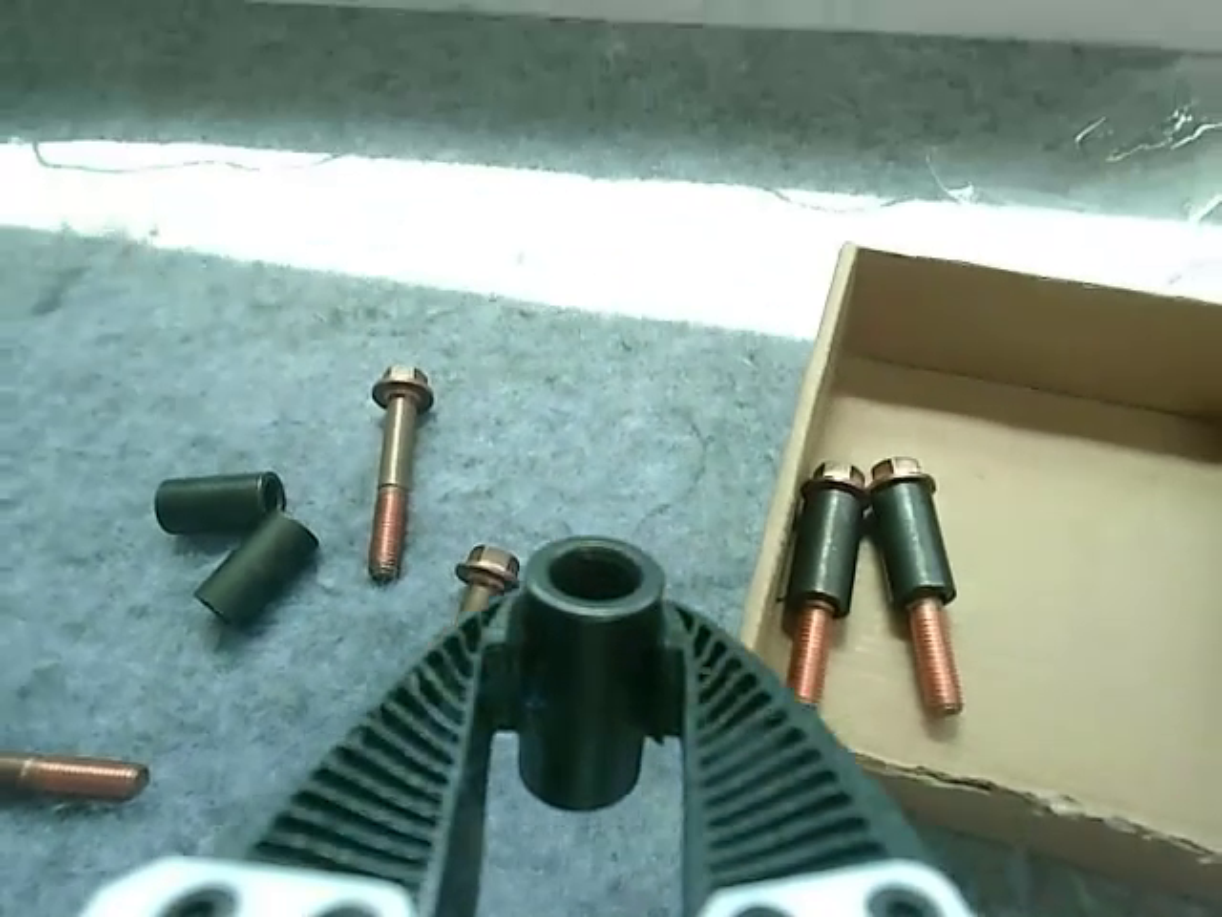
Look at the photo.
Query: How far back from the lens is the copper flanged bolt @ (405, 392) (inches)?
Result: Close to 11.6 in.
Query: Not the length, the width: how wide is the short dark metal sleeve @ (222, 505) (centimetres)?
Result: roughly 1.7 cm
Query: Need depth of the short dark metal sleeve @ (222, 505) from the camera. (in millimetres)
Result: 270 mm.
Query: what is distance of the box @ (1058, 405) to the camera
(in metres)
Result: Maybe 0.290 m.
